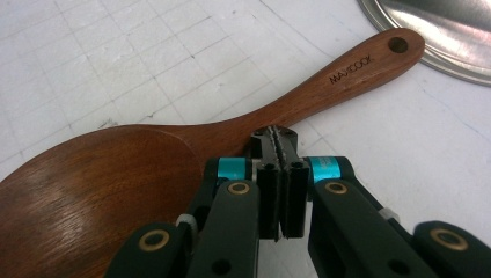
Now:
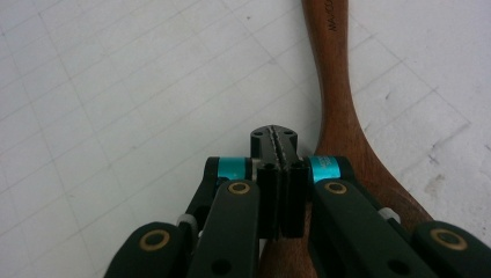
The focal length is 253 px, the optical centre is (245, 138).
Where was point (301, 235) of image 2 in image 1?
on the gripper
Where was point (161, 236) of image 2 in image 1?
on the gripper
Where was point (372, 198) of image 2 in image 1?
on the gripper
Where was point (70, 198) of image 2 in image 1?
out of view
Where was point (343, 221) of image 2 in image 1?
on the gripper
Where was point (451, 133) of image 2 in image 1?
out of view
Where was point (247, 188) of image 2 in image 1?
on the gripper
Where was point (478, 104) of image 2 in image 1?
out of view
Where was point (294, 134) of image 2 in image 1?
on the gripper
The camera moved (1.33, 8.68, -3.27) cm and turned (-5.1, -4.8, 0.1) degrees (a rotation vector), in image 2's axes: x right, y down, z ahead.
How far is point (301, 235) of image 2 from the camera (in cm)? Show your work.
Match in image 1: it moves with the camera, so can't triangulate
Depth ≈ 7.6 cm
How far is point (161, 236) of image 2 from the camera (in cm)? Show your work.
Match in image 1: it moves with the camera, so can't triangulate
Depth ≈ 5.5 cm
